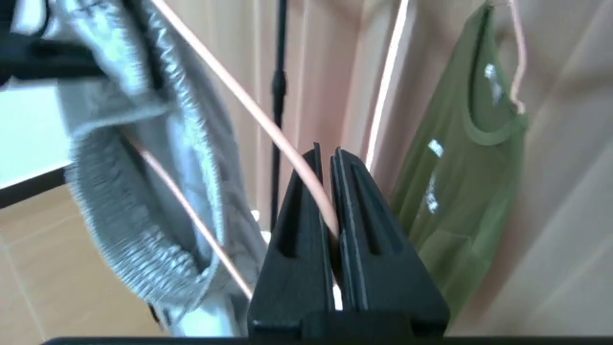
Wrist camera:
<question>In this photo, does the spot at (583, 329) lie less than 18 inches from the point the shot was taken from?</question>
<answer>no</answer>
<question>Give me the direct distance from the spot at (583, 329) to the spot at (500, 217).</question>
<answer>24.0 inches</answer>
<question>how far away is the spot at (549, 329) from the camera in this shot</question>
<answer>26.3 inches</answer>
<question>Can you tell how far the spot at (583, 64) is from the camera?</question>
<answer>16.0 inches</answer>
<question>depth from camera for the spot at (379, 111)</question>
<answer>27.2 inches</answer>
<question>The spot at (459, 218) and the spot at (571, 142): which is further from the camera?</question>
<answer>the spot at (571, 142)</answer>
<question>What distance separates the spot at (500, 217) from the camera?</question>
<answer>9.9 inches</answer>
